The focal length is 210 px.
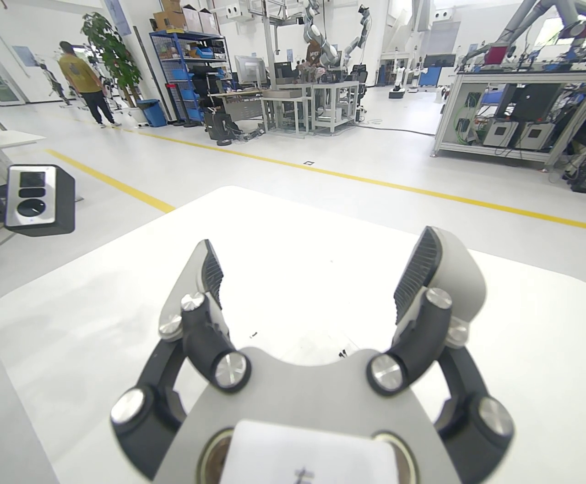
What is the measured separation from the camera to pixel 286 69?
384.1cm

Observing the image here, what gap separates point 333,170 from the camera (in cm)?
257.2

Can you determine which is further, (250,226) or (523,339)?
(250,226)

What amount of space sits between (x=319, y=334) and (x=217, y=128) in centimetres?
405.1

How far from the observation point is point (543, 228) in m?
1.557

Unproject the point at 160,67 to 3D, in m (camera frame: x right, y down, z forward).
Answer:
(-3.028, -3.221, 4.134)

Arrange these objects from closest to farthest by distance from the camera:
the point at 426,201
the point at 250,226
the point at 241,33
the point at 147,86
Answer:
the point at 250,226, the point at 426,201, the point at 147,86, the point at 241,33

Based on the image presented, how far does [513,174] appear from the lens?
7.509 feet

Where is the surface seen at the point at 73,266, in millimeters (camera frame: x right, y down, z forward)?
(-519, 88, 447)

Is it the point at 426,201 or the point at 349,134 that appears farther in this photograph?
the point at 349,134

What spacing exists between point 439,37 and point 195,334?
7597 mm

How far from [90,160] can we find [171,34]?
9.105ft

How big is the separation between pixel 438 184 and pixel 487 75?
1.339m

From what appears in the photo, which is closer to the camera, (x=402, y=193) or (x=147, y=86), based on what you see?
(x=402, y=193)

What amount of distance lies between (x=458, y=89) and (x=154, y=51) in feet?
17.546

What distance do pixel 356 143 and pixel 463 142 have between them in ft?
4.850

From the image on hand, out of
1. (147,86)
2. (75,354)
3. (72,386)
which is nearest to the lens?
(72,386)

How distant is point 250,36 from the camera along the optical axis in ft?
16.563

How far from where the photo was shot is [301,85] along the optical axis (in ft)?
11.636

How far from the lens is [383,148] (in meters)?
3.186

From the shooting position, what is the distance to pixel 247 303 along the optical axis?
1.210 ft

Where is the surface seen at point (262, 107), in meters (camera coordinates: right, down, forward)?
(-0.908, -2.260, 3.852)

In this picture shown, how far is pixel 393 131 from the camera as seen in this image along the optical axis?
398.1cm
